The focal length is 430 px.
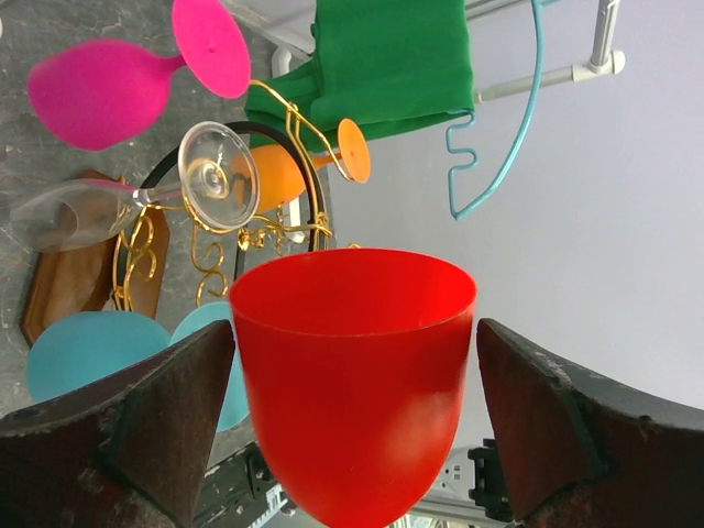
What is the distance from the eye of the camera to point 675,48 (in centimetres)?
68.7

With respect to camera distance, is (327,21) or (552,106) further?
(552,106)

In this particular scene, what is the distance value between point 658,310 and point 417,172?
50.4 cm

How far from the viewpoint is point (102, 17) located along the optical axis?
51.2cm

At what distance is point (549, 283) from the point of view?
2.609 feet

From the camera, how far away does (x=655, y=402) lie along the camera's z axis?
0.073 m

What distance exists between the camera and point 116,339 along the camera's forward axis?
0.287 m

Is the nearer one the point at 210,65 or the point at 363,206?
the point at 210,65

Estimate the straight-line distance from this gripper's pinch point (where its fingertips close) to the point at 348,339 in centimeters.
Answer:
3.9

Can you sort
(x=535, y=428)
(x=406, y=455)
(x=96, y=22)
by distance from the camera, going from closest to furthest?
(x=535, y=428) < (x=406, y=455) < (x=96, y=22)

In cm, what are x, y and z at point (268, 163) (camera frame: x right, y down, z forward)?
(-10.8, -12.0, 51.5)

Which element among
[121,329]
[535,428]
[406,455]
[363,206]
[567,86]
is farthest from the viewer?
[363,206]

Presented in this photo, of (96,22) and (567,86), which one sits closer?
(96,22)

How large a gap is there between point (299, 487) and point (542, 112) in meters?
0.810

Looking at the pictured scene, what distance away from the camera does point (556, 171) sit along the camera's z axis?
776 millimetres

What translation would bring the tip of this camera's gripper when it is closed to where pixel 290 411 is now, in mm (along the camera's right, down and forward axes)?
(-17, 24, -25)

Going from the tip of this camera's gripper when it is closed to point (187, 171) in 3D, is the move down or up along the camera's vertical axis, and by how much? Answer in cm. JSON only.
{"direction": "up", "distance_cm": 7.4}

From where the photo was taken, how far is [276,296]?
170 millimetres

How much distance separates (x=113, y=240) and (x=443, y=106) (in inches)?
15.79

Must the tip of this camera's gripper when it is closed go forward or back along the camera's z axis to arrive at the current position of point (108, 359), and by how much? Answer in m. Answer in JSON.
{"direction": "forward", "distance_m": 0.130}

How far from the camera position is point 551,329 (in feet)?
2.623

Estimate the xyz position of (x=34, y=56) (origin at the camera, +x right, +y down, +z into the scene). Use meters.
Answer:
(-0.337, -0.215, 0.442)

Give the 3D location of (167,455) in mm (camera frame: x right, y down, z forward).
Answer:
(-44, 44, 97)

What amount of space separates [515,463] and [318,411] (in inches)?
2.10

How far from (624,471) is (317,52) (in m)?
0.573

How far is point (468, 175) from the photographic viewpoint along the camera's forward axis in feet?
2.815

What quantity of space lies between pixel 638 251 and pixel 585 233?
0.286 ft
